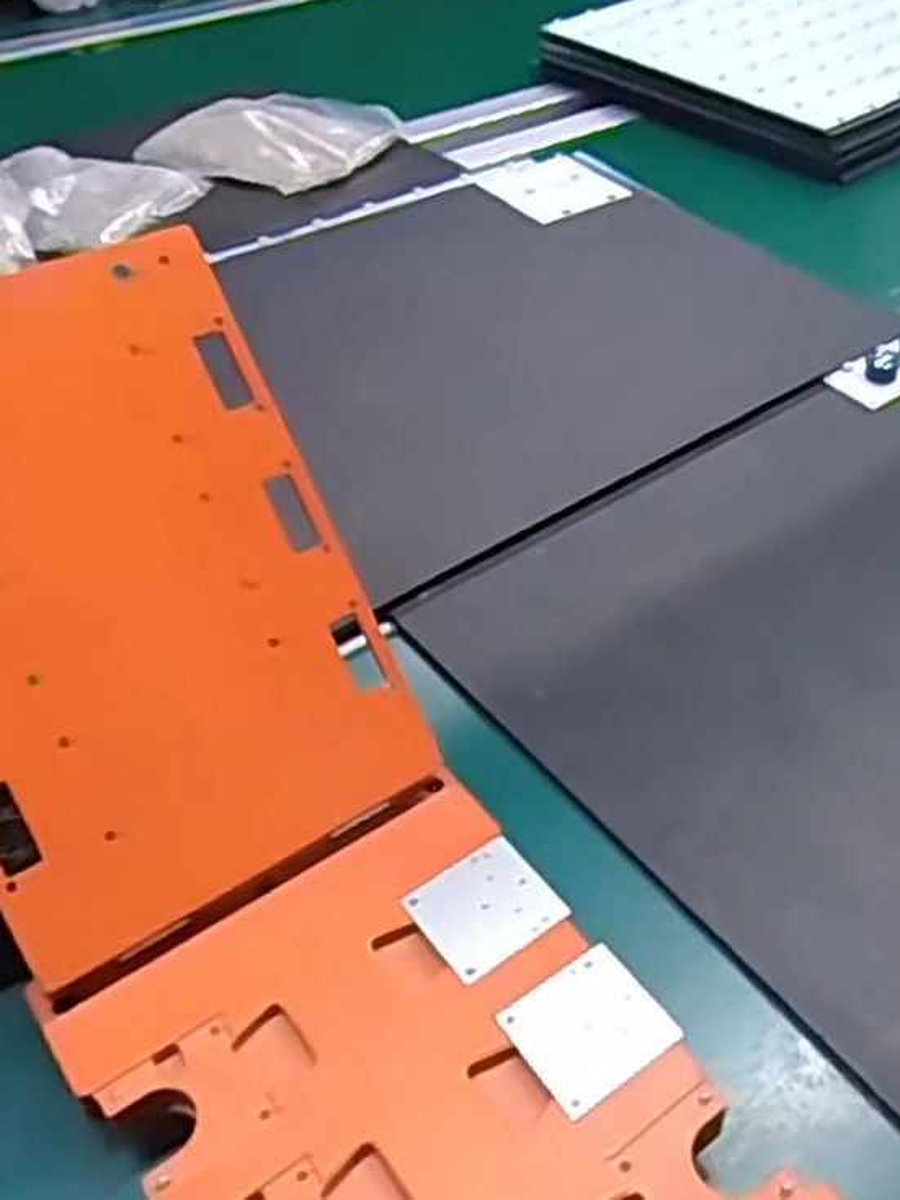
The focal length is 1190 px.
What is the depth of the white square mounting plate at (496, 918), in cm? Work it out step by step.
Opposite edges: (431, 946), (537, 872)
Physical size ≈ 4.8 cm
Size in pixels = √((537 - 431)² + (946 - 872)²) = 129 px
Depth = focal length × physical size / size in pixels = 1190 × 4.8 / 129 = 44.3 cm
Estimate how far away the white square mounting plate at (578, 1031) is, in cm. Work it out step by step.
Opposite edges: (533, 1072), (643, 986)
Physical size ≈ 4.8 cm
Size in pixels = √((643 - 533)² + (1072 - 986)²) = 140 px
Depth = focal length × physical size / size in pixels = 1190 × 4.8 / 140 = 40.8 cm
